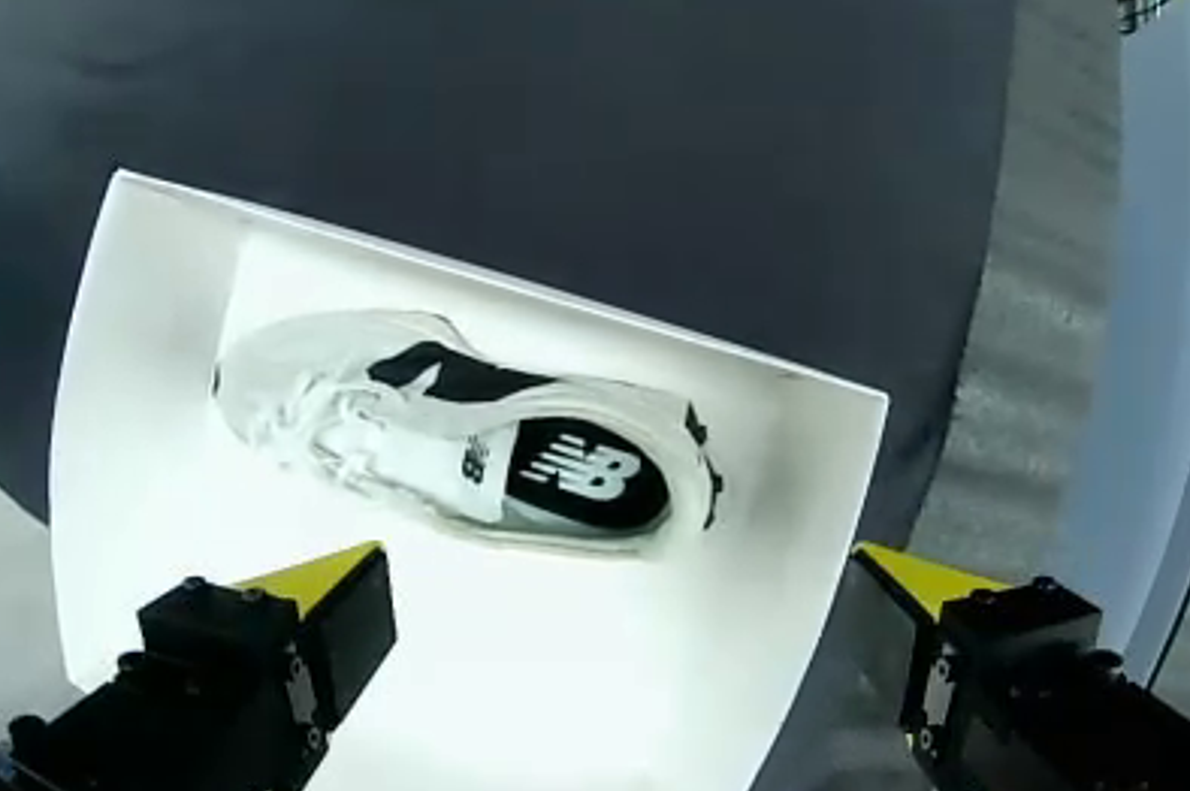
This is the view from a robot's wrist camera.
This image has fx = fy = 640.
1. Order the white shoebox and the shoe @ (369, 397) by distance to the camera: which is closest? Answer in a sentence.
Measured from the camera, the closer of the white shoebox and the shoe @ (369, 397) is the shoe.
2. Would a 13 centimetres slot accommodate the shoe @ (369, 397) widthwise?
Yes.
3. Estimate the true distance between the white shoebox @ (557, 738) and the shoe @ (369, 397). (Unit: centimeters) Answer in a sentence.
Measured in 3D, the distance from the white shoebox @ (557, 738) to the shoe @ (369, 397) is 26.8 centimetres.
